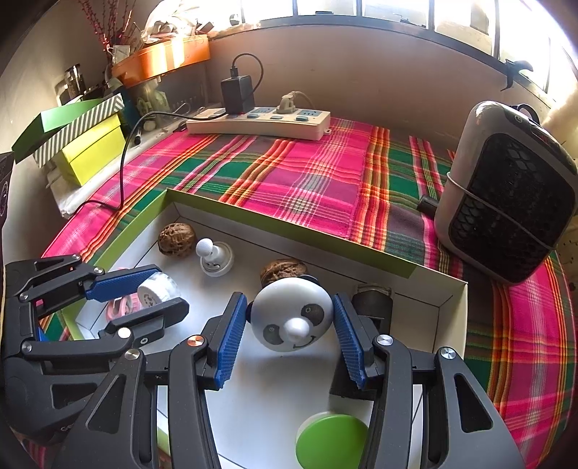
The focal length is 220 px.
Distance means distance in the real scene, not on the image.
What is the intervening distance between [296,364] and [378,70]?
46.4cm

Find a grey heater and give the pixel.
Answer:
(506,213)

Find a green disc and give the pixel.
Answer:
(331, 442)

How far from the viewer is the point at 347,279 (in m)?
0.143

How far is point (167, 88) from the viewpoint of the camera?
371 millimetres

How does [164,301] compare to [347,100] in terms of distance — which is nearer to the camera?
[164,301]

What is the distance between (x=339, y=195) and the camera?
8.10 inches

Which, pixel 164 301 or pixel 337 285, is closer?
pixel 164 301

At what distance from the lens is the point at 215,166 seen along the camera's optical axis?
25.8 centimetres

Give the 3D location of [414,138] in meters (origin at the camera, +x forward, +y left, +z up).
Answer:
(0.308, -0.220, 0.179)

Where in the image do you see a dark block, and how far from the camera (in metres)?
[372, 307], 0.110 metres

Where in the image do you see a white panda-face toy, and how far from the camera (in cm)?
(292, 319), 10.4 cm

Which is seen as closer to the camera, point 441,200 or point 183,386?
point 183,386

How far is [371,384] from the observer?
2.48 inches

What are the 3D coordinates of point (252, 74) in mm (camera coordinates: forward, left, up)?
(408, 82, 392)

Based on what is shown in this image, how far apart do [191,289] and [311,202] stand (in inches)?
4.95

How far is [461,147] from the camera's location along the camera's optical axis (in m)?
0.111

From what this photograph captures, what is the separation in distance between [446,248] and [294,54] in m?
0.458

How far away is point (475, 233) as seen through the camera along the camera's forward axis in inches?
4.78

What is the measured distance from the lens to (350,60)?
30.8 centimetres

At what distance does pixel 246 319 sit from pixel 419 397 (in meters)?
0.114
